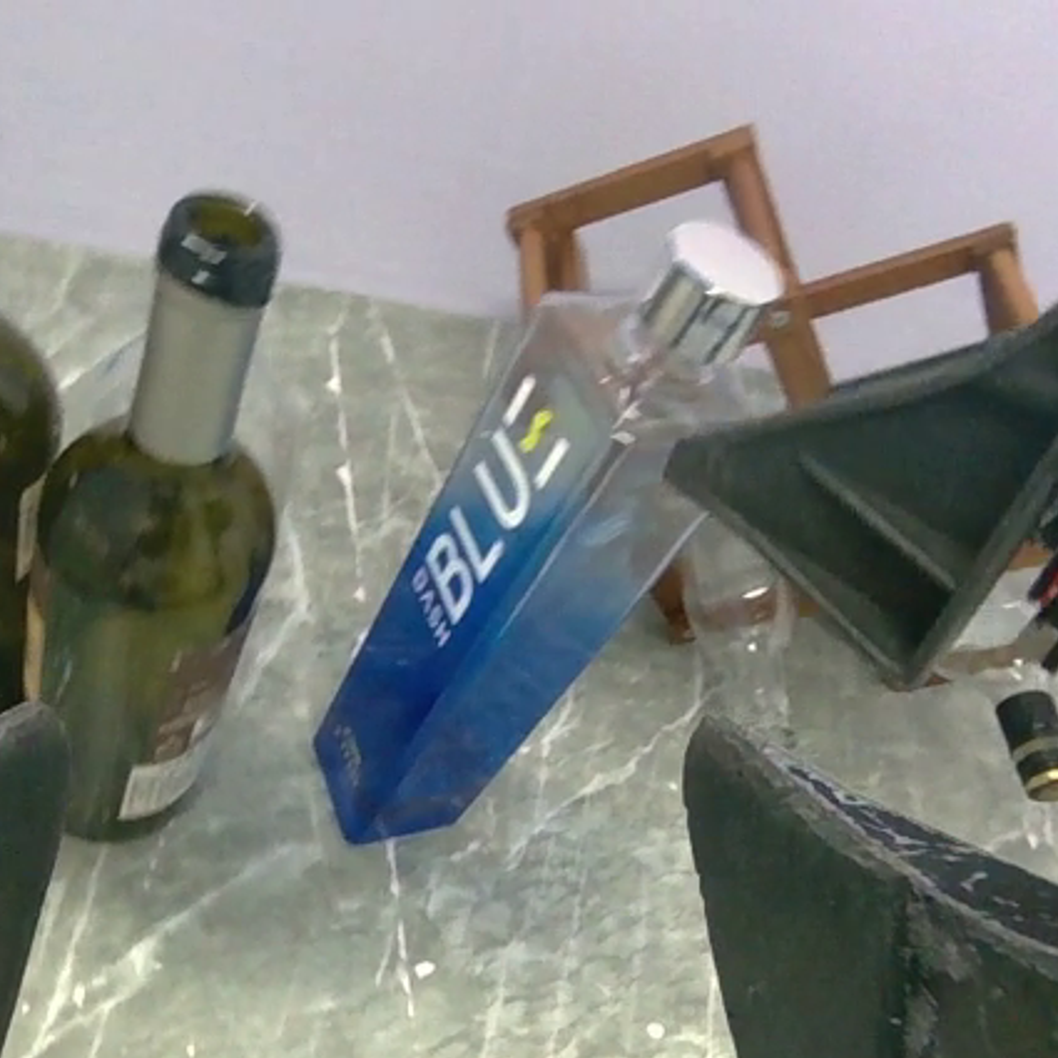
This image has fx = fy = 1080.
### For someone standing across from the camera and looking straight back at it, is the silver cap at (718, 287) to the left or right of the blue bottle at (556, 529)?
A: right
B: left
B

### Claim one says the silver cap at (718, 287) is the smaller object; claim two says the blue bottle at (556, 529) is the smaller object. Which is wrong, claim one or claim two?
A: claim one
B: claim two
B

### In a mirrored copy of this image, which would be further left, the blue bottle at (556, 529) or the silver cap at (718, 287)?
A: the silver cap
B: the blue bottle
A

### Suppose a drawer is sized exactly for the blue bottle at (556, 529). Could the silver cap at (718, 287) go in it?
A: yes
B: no
A

### After mirroring the image left-to-right, which would appear higher, the silver cap at (718, 287) or the blue bottle at (556, 529)?
A: the silver cap
B: the blue bottle
A

### The wine bottle at (153, 558) would vanish from the frame earliest under a pan in which direction, left or right?
A: right
B: left
A

